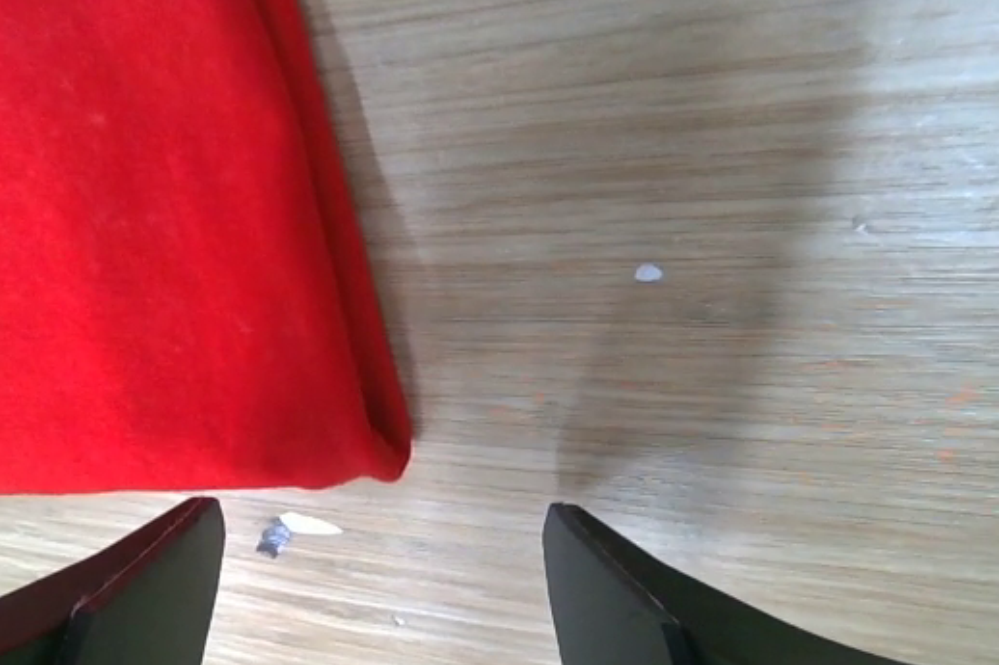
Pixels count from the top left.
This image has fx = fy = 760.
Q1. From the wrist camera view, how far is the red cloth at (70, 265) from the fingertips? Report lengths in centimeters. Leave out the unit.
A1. 8.2

